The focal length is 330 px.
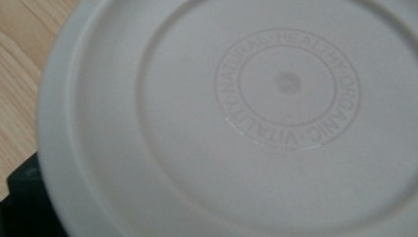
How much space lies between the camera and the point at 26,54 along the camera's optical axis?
6.92 inches

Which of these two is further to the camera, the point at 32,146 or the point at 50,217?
the point at 32,146

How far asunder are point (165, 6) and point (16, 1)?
0.153 metres

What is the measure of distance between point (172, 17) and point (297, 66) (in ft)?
0.112

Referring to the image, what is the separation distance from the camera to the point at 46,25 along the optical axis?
185mm

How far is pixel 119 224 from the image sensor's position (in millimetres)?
60

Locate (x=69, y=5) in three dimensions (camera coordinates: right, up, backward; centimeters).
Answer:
(-7.9, 6.4, -19.2)

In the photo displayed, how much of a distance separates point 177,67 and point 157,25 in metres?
0.013

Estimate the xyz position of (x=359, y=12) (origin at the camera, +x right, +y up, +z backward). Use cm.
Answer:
(4.0, 2.8, -8.5)

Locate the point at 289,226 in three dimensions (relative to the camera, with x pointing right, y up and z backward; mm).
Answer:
(15, -20, -62)

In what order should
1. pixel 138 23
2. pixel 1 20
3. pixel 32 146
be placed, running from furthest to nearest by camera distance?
pixel 1 20 → pixel 32 146 → pixel 138 23

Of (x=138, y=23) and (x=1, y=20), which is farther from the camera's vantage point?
(x=1, y=20)

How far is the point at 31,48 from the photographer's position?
0.582ft

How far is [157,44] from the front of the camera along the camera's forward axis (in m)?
0.083

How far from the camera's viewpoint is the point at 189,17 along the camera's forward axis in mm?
87

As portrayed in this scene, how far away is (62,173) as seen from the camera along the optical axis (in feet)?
0.209

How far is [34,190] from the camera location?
66 millimetres

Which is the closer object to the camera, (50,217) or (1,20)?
(50,217)

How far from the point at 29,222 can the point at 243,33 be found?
0.205ft

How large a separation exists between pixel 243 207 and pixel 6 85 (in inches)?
5.87

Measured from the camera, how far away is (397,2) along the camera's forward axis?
0.272 feet

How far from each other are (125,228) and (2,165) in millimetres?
112

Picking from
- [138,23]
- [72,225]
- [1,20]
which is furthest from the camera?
[1,20]
